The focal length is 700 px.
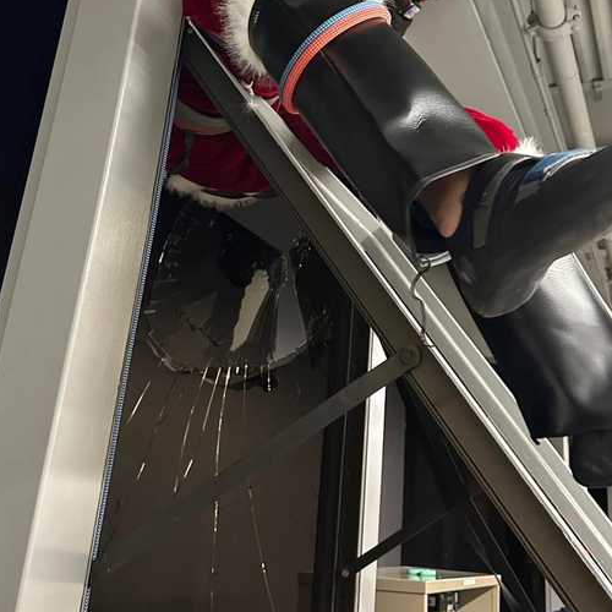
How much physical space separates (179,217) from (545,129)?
54.9 inches

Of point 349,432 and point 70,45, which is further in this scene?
point 349,432

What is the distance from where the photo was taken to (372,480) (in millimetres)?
1487

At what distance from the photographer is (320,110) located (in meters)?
0.72

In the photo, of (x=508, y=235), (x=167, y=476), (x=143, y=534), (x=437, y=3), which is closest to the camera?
(x=508, y=235)

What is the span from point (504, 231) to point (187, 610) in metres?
0.88

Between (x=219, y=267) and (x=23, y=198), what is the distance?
53 centimetres

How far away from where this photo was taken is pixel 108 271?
0.76 m

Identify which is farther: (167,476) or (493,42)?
(493,42)

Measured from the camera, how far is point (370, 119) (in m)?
0.67

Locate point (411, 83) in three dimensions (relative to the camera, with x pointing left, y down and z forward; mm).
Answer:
(-103, -214, 677)

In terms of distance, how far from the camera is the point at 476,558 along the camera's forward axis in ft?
10.2

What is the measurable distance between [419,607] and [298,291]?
0.82 meters

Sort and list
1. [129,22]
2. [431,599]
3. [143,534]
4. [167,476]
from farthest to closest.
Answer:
[431,599] → [167,476] → [129,22] → [143,534]

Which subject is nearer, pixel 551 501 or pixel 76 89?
pixel 551 501

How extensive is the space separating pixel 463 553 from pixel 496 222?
292 centimetres

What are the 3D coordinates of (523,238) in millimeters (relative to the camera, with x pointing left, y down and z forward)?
(-177, -56, 560)

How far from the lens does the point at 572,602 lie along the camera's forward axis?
53 centimetres

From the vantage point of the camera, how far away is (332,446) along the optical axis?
1505 mm

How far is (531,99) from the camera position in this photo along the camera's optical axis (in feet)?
6.64

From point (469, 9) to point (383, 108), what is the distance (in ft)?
3.03

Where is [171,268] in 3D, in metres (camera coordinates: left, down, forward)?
(0.23, -0.06, 1.21)

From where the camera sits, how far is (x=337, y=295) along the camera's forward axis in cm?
161
